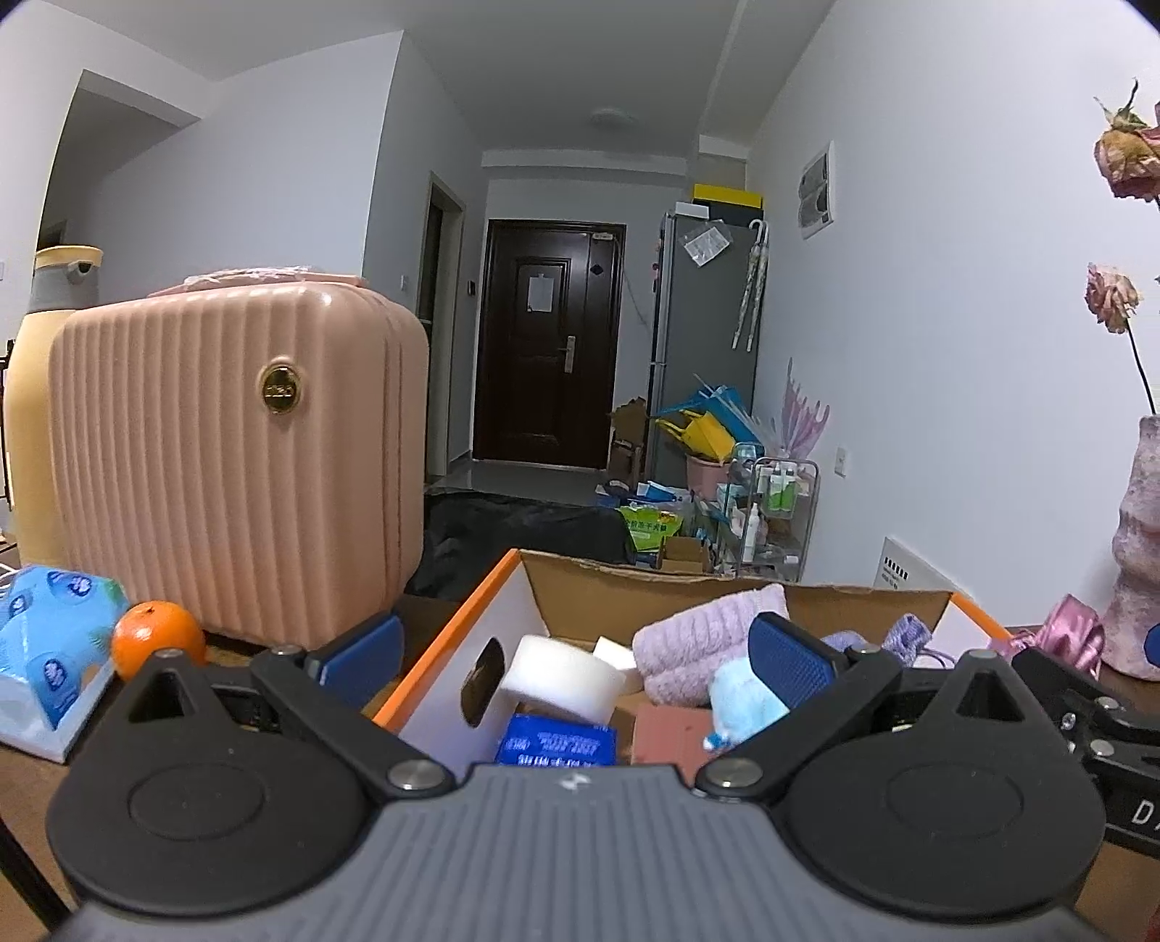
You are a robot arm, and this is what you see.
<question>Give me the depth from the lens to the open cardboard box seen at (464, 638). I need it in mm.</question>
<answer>approx. 251 millimetres</answer>
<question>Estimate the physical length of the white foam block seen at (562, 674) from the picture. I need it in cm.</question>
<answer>approx. 5.6 centimetres</answer>
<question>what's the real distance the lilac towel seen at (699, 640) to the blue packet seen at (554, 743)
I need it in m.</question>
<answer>approx. 0.094 metres</answer>
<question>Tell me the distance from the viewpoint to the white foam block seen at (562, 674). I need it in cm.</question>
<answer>approx. 24.7 centimetres</answer>
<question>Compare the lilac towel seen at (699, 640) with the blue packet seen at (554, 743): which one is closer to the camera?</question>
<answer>the blue packet</answer>
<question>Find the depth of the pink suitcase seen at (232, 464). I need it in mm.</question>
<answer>approx. 267 millimetres</answer>
